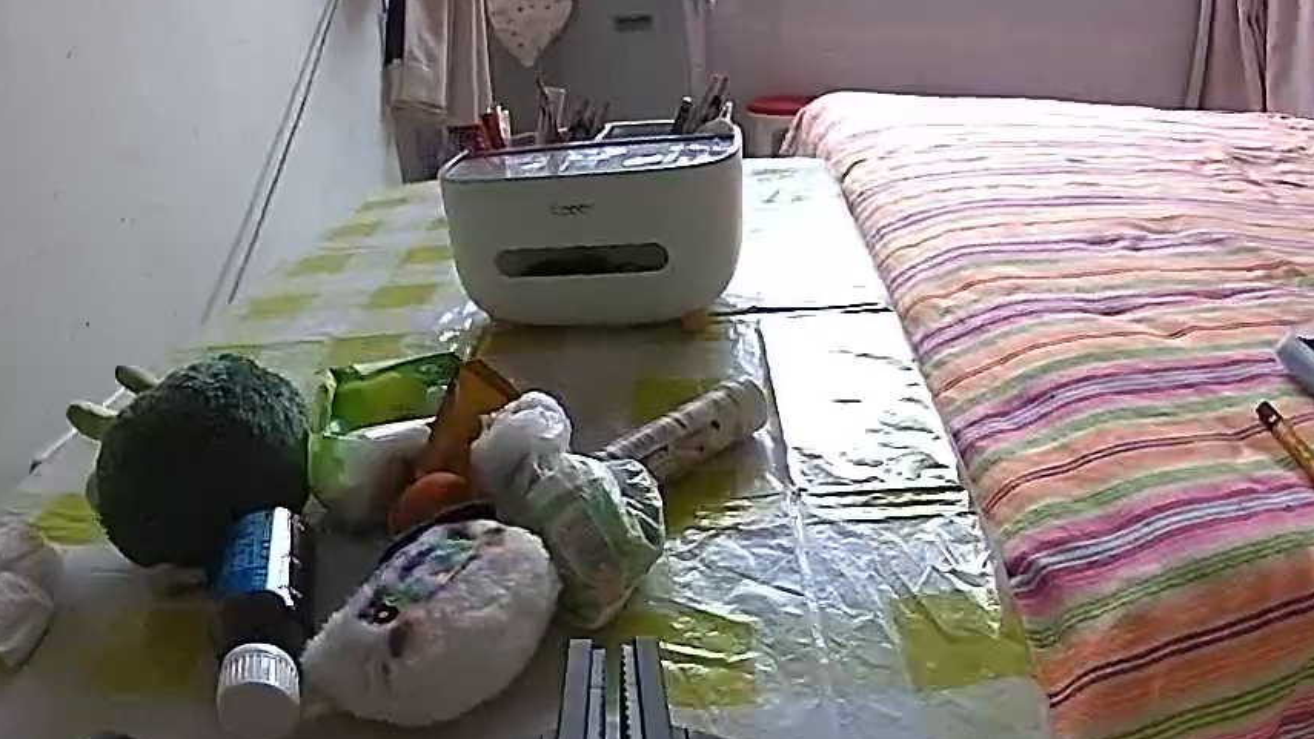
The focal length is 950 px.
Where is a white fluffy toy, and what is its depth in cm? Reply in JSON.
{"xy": [457, 606], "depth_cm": 31.2}
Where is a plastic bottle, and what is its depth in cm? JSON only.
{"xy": [262, 586], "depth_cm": 34.2}
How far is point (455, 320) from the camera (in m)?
0.69
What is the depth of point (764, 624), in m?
0.36
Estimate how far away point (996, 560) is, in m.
0.38
